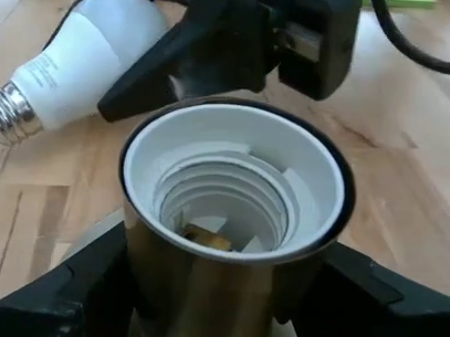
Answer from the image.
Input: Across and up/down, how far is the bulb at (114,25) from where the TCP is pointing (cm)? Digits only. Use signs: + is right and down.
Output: [-3.9, -6.3]
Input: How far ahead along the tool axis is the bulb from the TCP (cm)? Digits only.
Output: 7.7
